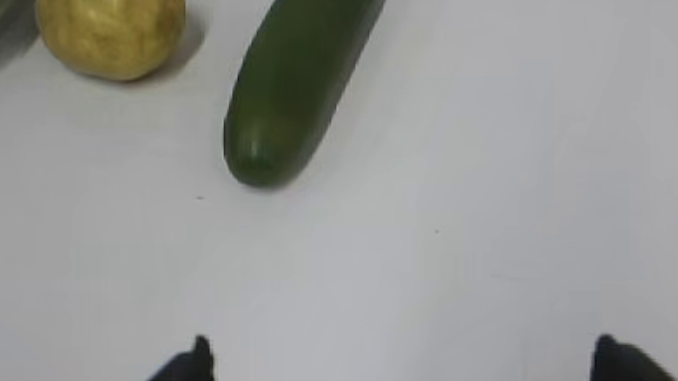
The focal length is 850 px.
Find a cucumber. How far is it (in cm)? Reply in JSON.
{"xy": [300, 56], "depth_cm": 41.8}
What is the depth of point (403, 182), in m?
0.42
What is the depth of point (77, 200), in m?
0.41
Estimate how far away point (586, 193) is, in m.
0.42
